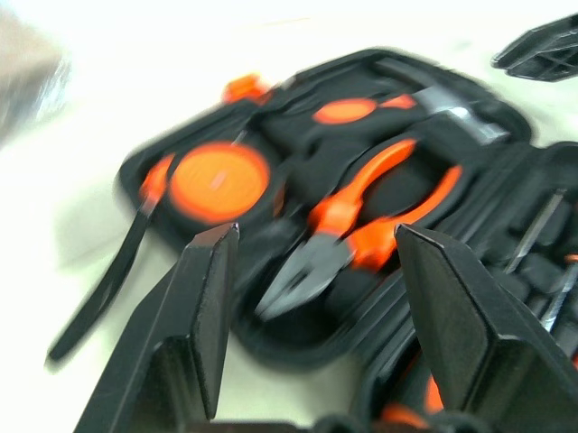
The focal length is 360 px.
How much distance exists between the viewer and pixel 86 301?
14.8 cm

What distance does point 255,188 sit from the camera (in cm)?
16.6

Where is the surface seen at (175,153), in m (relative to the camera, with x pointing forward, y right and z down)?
(0.177, -0.056, -0.033)

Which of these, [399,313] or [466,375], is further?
[399,313]

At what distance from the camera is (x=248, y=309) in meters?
0.138

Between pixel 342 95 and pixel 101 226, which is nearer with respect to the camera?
pixel 101 226

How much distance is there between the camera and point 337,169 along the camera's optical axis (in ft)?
0.625

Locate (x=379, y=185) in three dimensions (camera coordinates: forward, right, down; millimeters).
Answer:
(194, 50, -19)

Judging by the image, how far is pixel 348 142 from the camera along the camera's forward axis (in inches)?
8.01

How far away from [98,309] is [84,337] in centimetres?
1.2

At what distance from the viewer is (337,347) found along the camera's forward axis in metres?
0.130

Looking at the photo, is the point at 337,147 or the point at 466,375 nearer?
the point at 466,375

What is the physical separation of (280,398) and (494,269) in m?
0.111

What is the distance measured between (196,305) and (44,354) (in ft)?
0.384

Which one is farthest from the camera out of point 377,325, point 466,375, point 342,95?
point 342,95

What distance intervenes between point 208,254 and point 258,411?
89mm

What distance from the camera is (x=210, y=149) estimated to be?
179 mm

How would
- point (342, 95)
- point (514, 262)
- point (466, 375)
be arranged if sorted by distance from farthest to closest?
point (342, 95) → point (514, 262) → point (466, 375)

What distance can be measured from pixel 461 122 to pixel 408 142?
0.201ft

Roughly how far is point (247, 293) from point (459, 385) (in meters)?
0.089

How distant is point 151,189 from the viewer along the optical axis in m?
0.162

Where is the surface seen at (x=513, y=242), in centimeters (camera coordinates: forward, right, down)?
(17.6, 11.3, 1.1)

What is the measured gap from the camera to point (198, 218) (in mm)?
153
